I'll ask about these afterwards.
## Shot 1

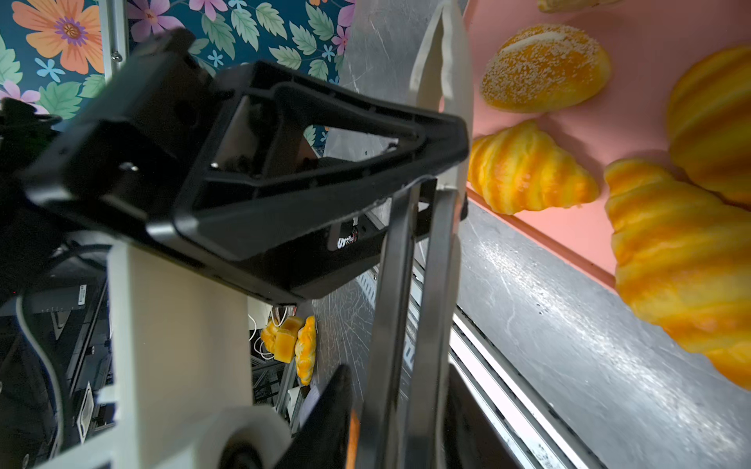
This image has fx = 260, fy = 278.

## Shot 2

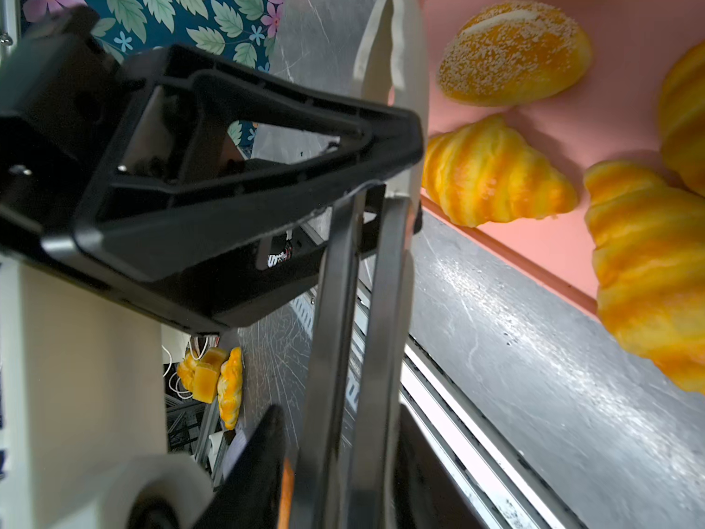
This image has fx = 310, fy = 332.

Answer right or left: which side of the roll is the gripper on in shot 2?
Left.
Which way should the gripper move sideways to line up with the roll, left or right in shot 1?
Right.
